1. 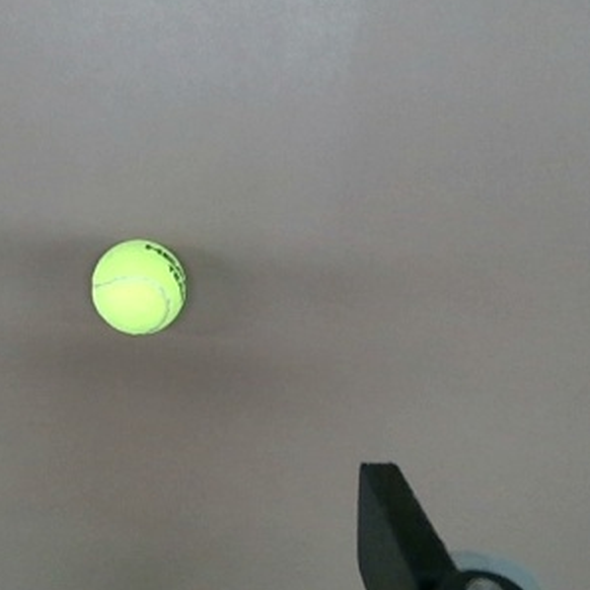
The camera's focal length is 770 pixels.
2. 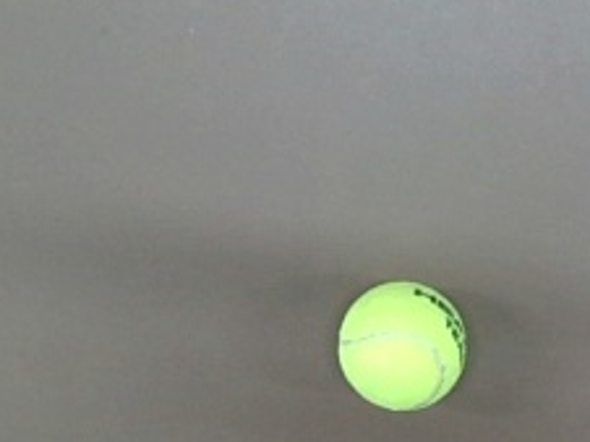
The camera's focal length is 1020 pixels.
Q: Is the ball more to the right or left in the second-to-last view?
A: left
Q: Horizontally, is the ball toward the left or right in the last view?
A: right
